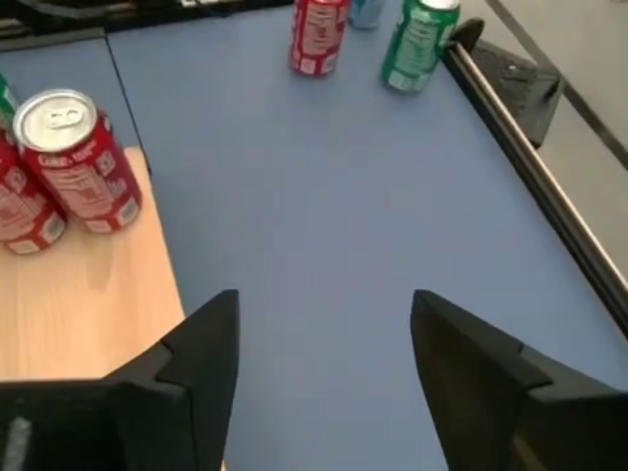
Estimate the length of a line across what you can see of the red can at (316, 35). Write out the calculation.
Real size ≈ 6.0 cm
Opposite edges: (292, 33), (342, 39)
Apparent size = √((342 - 292)² + (39 - 33)²) = 50 px
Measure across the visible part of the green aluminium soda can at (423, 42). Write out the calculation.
Real size ≈ 6.1 cm
Opposite edges: (393, 33), (442, 49)
Apparent size = √((442 - 393)² + (49 - 33)²) = 52 px
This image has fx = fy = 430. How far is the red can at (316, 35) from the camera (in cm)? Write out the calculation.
Depth = focal length × real size / apparent size = 430 × 6.0 / 50 = 51.6 cm
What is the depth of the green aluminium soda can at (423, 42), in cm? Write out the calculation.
Depth = focal length × real size / apparent size = 430 × 6.1 / 52 = 50.4 cm
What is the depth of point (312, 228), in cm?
46.0
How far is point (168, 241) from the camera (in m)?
0.44
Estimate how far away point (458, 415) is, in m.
0.08
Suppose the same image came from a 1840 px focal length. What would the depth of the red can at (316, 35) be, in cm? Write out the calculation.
Depth = focal length × real size / apparent size = 1840 × 6.0 / 50 = 220.8 cm
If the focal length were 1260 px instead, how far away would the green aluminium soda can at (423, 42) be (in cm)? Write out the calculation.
Depth = focal length × real size / apparent size = 1260 × 6.1 / 52 = 147.8 cm
